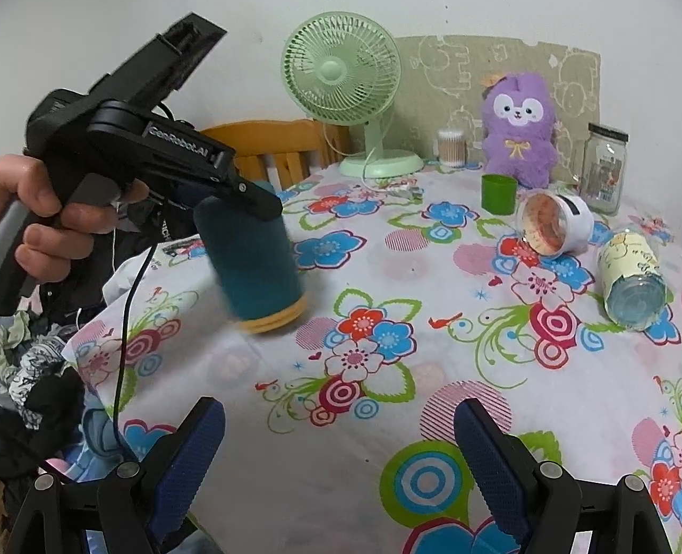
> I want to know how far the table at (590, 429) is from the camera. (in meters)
0.148
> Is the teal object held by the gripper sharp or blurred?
Somewhat blurred
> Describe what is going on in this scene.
A hand holds a black gripper device that is grasping a dark teal cylindrical object over a table with a floral cloth. Around the far side of the table are a pale green fan, a purple plush toy, a green cup and several jars and containers. Two more gripper jaws show at the bottom edge, and clothes are piled on the left.
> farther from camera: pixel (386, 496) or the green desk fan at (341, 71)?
green desk fan at (341, 71)
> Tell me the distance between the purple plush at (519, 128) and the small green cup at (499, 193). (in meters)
0.182
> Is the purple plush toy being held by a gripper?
No, it is sitting at the back of the table.
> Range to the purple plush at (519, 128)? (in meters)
0.461
